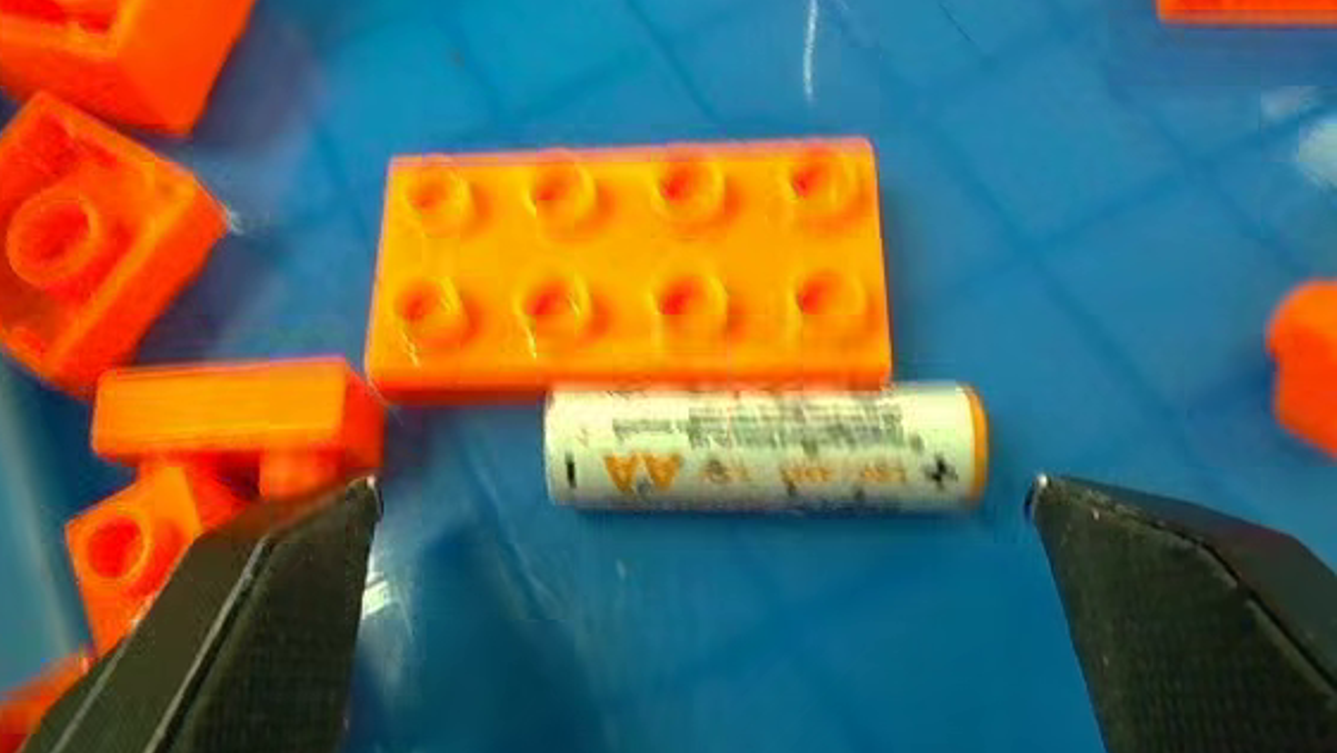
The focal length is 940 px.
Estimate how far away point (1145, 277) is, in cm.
12.2
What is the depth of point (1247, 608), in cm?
6.8
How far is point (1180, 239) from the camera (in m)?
0.123
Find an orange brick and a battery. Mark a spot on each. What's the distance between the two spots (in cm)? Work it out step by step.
Orange brick: pixel (632, 265), depth ≈ 11.7 cm
Battery: pixel (768, 446), depth ≈ 10.6 cm
Difference in the image plane ≈ 2.7 cm
Depth difference = 11.7 − 10.6 = 1.1 cm
Distance = √(difference in the image plane² + depth difference²) = √(2.7² + 1.1²) = 2.9 cm
